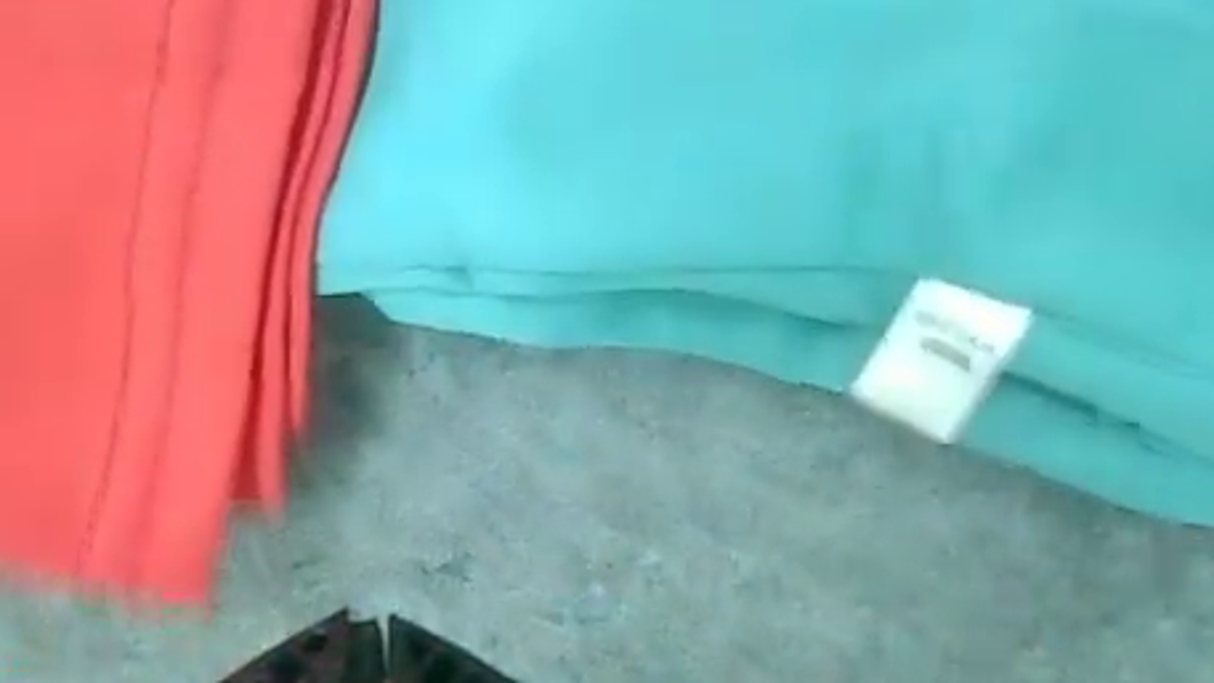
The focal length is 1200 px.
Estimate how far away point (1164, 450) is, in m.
0.15
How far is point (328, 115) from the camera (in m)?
0.15
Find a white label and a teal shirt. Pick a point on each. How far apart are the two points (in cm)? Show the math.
White label: pixel (939, 357), depth: about 15.0 cm
Teal shirt: pixel (806, 110), depth: about 13.6 cm
Gap in the image plane: about 3.3 cm
Depth gap = 15.0 - 13.6 = 1.4 cm
Straight-line distance = sqrt(gap in the image plane^2 + depth gap^2) = sqrt(3.3^2 + 1.4^2) = 3.6 cm
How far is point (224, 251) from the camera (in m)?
0.16
